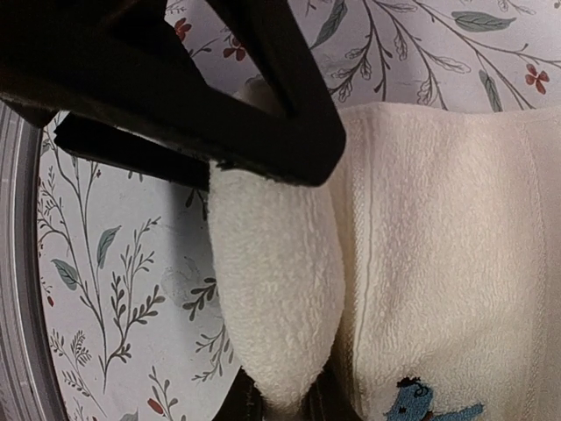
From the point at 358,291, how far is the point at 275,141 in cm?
5.6

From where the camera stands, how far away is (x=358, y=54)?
11.2cm

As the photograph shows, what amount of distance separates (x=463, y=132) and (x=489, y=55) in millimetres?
46

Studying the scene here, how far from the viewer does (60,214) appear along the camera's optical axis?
0.157 metres

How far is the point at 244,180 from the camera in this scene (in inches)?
2.68

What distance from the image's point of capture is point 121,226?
5.44 inches

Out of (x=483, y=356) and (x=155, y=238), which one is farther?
(x=155, y=238)

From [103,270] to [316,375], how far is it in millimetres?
126

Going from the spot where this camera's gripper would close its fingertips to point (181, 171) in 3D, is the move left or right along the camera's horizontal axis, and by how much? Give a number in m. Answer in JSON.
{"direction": "left", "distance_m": 0.038}

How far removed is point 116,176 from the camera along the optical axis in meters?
0.143

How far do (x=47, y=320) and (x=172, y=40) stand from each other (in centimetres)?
19.7

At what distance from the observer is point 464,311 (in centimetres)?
8.2

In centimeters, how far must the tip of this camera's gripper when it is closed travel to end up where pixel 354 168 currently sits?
6.9

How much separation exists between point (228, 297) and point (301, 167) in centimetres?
3.6

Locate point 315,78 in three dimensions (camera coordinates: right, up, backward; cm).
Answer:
(0.8, 3.0, -6.4)

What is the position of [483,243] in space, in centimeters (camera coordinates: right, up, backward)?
(6.7, -1.2, -8.4)

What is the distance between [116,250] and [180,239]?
0.043m

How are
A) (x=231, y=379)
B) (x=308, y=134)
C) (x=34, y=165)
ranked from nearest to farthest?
(x=308, y=134), (x=231, y=379), (x=34, y=165)

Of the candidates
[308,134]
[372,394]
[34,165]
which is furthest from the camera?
[34,165]

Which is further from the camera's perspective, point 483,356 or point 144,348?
point 144,348

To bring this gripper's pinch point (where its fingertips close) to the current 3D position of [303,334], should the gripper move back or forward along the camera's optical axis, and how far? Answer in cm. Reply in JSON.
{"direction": "back", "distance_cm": 2.6}

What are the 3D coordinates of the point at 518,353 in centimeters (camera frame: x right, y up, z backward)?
(8.5, -5.2, -7.5)

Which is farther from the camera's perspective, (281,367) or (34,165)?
(34,165)

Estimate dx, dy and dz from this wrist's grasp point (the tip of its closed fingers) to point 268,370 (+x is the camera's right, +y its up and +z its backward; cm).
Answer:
(-0.5, 1.3, 2.8)

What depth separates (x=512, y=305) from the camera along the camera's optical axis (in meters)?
0.077

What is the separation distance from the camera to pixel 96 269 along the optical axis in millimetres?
142

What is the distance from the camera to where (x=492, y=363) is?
0.077 metres
